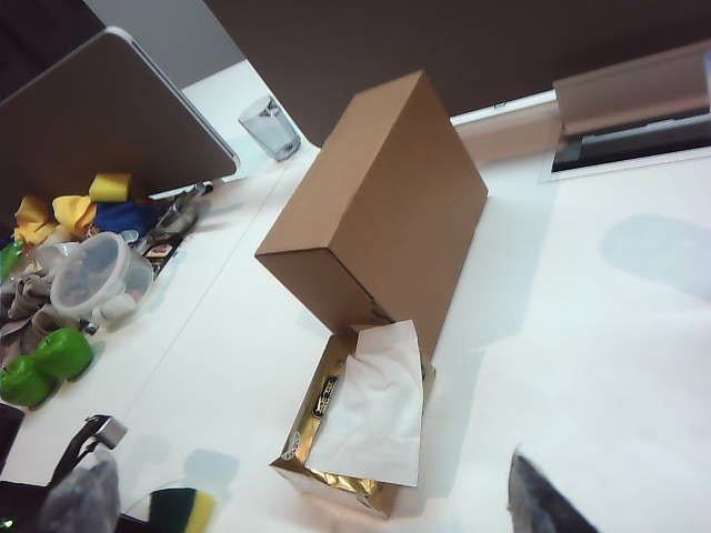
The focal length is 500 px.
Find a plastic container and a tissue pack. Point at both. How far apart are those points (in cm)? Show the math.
Plastic container: at (94, 289), depth ~ 93.8 cm
Tissue pack: at (371, 496), depth ~ 38.1 cm
Difference across the image ~ 51.7 cm
Depth difference = 93.8 - 38.1 = 55.7 cm
Total distance = sqrt(difference across the image**2 + depth difference**2) = sqrt(51.7**2 + 55.7**2) = 76.0 cm
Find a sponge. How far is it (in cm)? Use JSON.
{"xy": [179, 510], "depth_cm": 51.3}
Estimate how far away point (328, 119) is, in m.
0.804
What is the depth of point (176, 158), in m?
1.033
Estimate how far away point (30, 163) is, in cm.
117.5
